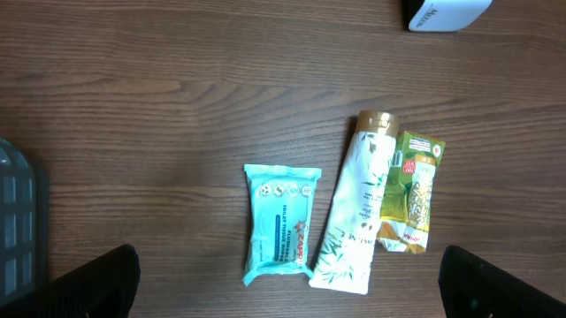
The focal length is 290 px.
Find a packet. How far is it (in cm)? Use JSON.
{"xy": [281, 185], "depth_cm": 31.8}
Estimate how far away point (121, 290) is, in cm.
8.4
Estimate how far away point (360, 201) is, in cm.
31.7
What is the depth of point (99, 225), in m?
0.310
